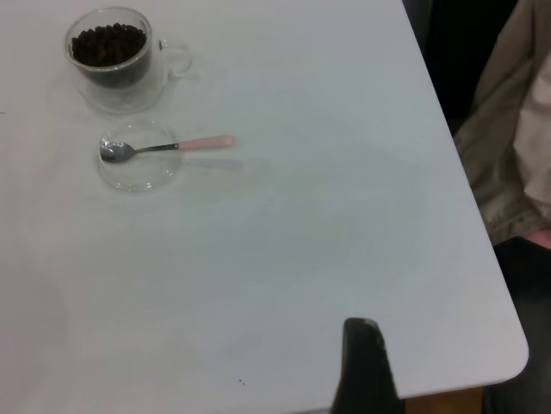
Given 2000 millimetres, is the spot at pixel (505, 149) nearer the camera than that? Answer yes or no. yes
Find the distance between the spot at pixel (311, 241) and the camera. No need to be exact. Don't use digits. five hundred one millimetres
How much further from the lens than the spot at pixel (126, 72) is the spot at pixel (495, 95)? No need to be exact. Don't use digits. two hundred twenty-three millimetres
